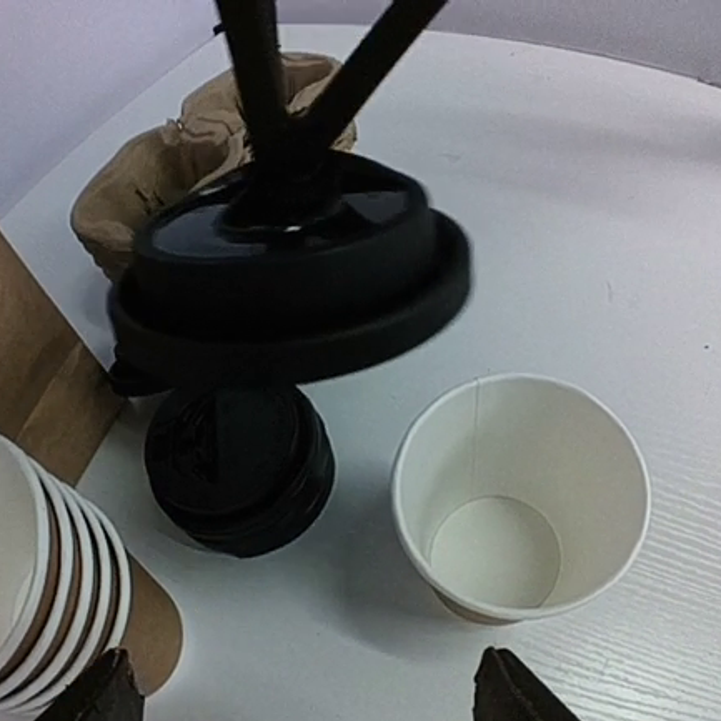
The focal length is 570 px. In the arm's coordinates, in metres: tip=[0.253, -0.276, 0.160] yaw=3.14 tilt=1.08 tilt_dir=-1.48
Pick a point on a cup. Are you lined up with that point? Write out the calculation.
Cup: at (500, 541)
Spot straight below the gripper: (376, 719)
Offset right in the picture: about 0.063 m
Offset up in the picture: about 0.078 m
Picture right, in the arm's axes = (cos(yaw), sin(yaw)) = (cos(3.14), sin(3.14)) = (-1.000, 0.002)
Picture up, in the arm's axes = (-sin(yaw), cos(yaw)) = (-0.002, -1.000)
Move = offset right * picture right + offset up * picture up = 0.063 * (-1.000, 0.002) + 0.078 * (-0.002, -1.000) = (-0.063, -0.078) m
Goal = tip + move = (0.253, -0.276) + (-0.063, -0.078) = (0.190, -0.354) m
Length of the move = sqrt((-0.063)^2 + (-0.078)^2) = 0.100 m
Lined up (within 0.02 m)? 0.100 >= 0.02, so no
